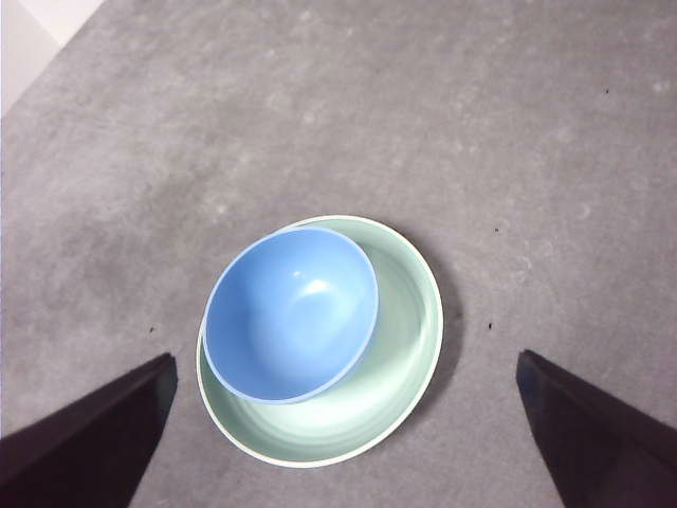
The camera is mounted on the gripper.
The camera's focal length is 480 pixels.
Could you estimate how far the plate at (402, 360) is from the camera? Give it in centimetres.
35.8 cm.

Measure the sideways offset of the plate at (402, 360) from the jaws. Give it in centimetres.
Right: 4.1 cm.

Lateral shift needed to align the end effector with the bowl at (289, 313)? Give it in centimetres.
Left: 4.9 cm.

What's the remaining forward stroke to the bowl at (289, 313)? Give it in centimetres.
25.3 cm.

